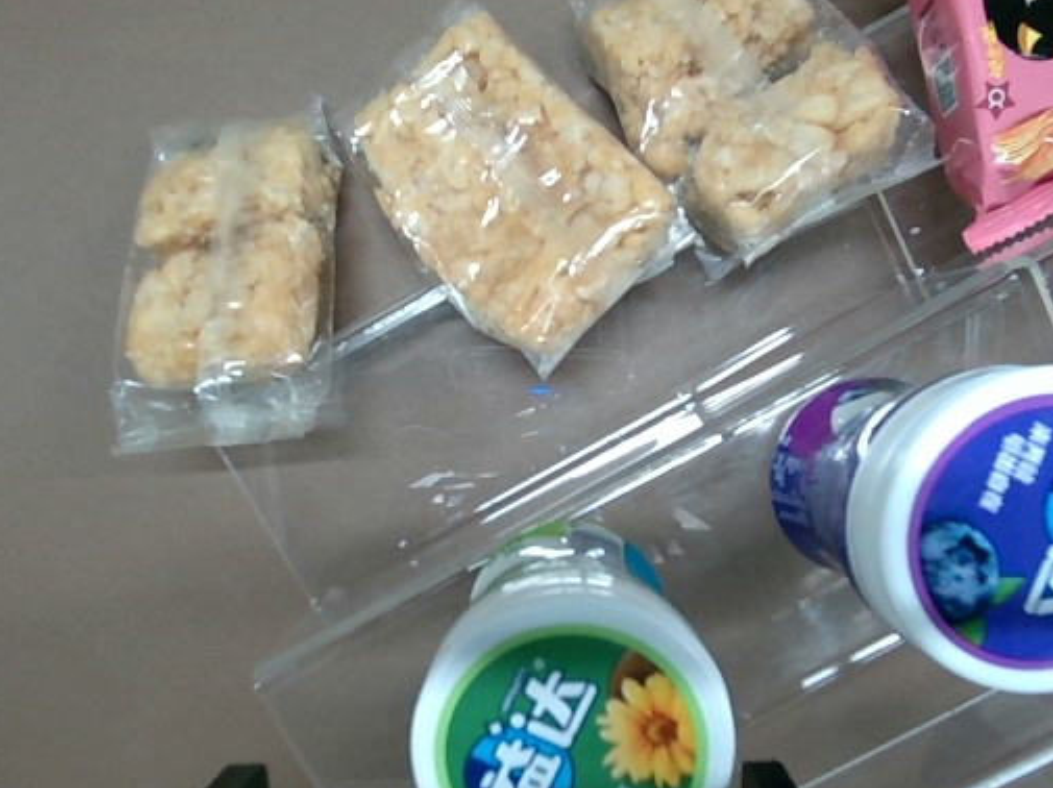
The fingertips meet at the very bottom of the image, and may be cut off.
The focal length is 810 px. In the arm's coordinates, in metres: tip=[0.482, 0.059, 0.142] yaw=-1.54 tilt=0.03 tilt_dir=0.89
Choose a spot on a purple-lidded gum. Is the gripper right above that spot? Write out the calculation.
Purple-lidded gum: pixel (1026, 526)
Spot straight below the gripper: (513, 771)
Offset right in the image ≈ 0.086 m
Offset up in the image ≈ 0.049 m
Image right, in the arm's axes = (cos(yaw), sin(yaw)) = (cos(-1.54), sin(-1.54)) = (0.031, -1.000)
Image up, in the arm's axes = (-sin(yaw), cos(yaw)) = (1.000, 0.031)
Move = offset right × image right + offset up × image up = 0.086 × (0.031, -1.000) + 0.049 × (1.000, 0.031) = (0.052, -0.084) m
Goal = tip + move = (0.482, 0.059) + (0.052, -0.084) = (0.534, -0.025) m
Distance to move = √(0.052² + (-0.084)²) = 0.099 m
Lined up (within 0.02 m)? 0.099 ≥ 0.02, so no
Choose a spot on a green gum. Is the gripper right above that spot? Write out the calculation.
Green gum: pixel (574, 732)
Spot straight below the gripper: (513, 771)
Offset right in the image ≈ 0.012 m
Offset up in the image ≈ 0.016 m
Image right, in the arm's axes = (cos(yaw), sin(yaw)) = (cos(-1.54), sin(-1.54)) = (0.031, -1.000)
Image up, in the arm's axes = (-sin(yaw), cos(yaw)) = (1.000, 0.031)
Move = offset right × image right + offset up × image up = 0.012 × (0.031, -1.000) + 0.016 × (1.000, 0.031) = (0.016, -0.012) m
Goal = tip + move = (0.482, 0.059) + (0.016, -0.012) = (0.498, 0.047) m
Distance to move = √(0.016² + (-0.012)²) = 0.02000 m
Lined up (within 0.02 m)? 0.02000 ≥ 0.02, so no
